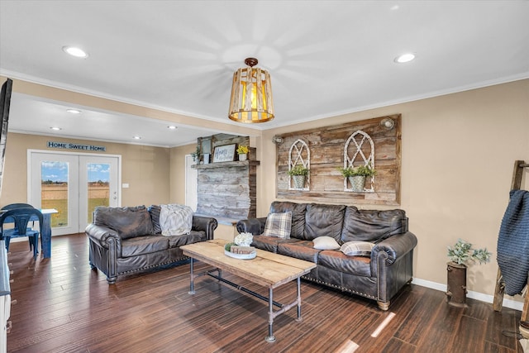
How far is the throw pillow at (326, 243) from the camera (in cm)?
334.6
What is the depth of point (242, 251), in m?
2.760
